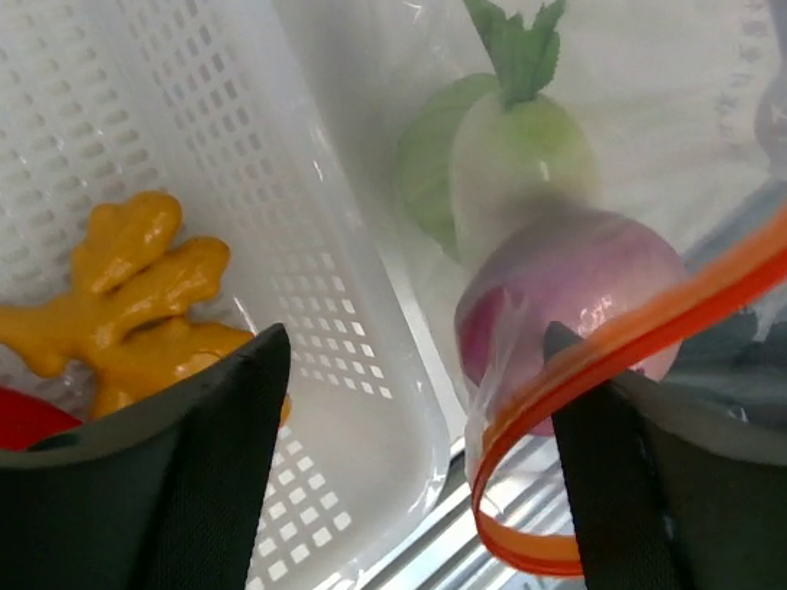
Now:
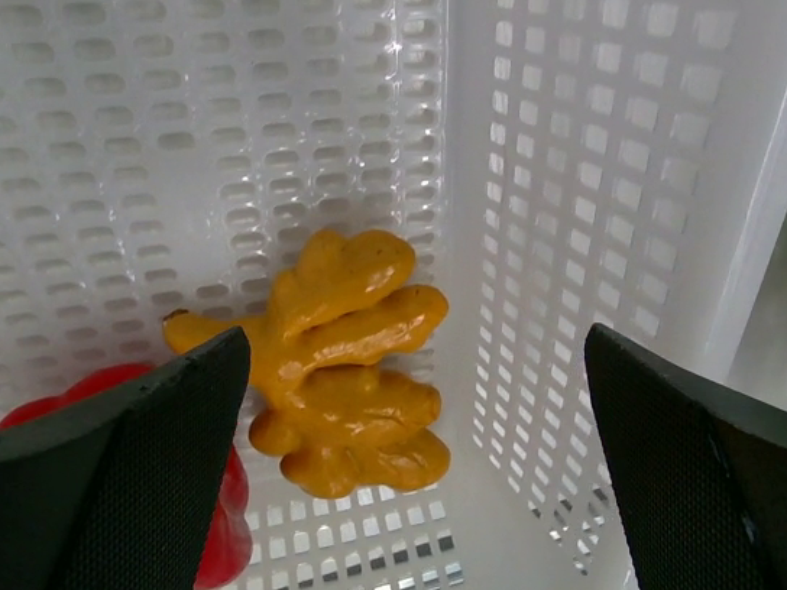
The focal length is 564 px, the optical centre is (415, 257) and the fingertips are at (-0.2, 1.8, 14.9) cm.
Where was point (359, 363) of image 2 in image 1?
[167, 314]
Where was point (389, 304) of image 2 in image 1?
[175, 254]
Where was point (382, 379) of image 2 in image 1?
[193, 325]
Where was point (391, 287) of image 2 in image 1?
[167, 232]
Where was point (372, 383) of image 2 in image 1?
[184, 329]
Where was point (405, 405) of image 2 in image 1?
[219, 341]
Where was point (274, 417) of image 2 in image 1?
[102, 380]
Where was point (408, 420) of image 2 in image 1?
[224, 351]
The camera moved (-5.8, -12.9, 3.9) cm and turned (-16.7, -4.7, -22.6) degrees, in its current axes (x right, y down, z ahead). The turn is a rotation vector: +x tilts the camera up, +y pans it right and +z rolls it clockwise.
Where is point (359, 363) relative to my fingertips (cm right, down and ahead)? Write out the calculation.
In image 1: (167, 314)
Lens distortion: small
Corrected for the turn = (167, 314) rotated by (16.7, 4.7, 22.6) degrees = (241, 61)
Parallax in y = 61 − 363 = -302 px
Pixels from centre = 61 − 257 = -196 px
Depth = (focal length × move down − pixels from centre × move ahead) ÷ parallax = (564 × (-12.9) − (-196) × 3.9) ÷ (-302) = (-7275.6 − (-764.4)) ÷ (-302) = -6511.2 ÷ (-302) = 21.6 cm
Right of the camera = (x − centre x) × depth ÷ focal length = (359 − 415) × 21.6 ÷ 564 = -2.1 cm
Down from the camera = (y − centre y) × depth ÷ focal length = (363 − 257) × 21.6 ÷ 564 = 4.1 cm
From the fingertips = (right, down, depth) − fingertips = (-2.1, 4.1, 21.6) − (-0.2, 1.8, 14.9) = (-1.9, 2.3, 6.7) cm
Would the fingertips close on that exact spot? no
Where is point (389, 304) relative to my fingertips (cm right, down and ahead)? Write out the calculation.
In image 1: (175, 254)
Lens distortion: small
Corrected for the turn = (175, 254) rotated by (16.7, 4.7, 22.6) degrees = (266, 3)
Parallax in y = 3 − 304 = -301 px
Pixels from centre = 3 − 257 = -254 px
Depth = (focal length × move down − pixels from centre × move ahead) ÷ parallax = (564 × (-12.9) − (-254) × 3.9) ÷ (-301) = (-7275.6 − (-990.6)) ÷ (-301) = -6285 ÷ (-301) = 20.9 cm
Right of the camera = (x − centre x) × depth ÷ focal length = (389 − 415) × 20.9 ÷ 564 = -1.0 cm
Down from the camera = (y − centre y) × depth ÷ focal length = (304 − 257) × 20.9 ÷ 564 = 1.7 cm
From the fingertips = (right, down, depth) − fingertips = (-1.0, 1.7, 20.9) − (-0.2, 1.8, 14.9) = (-0.8, -0.1, 6.0) cm
Would the fingertips close on that exact spot? no
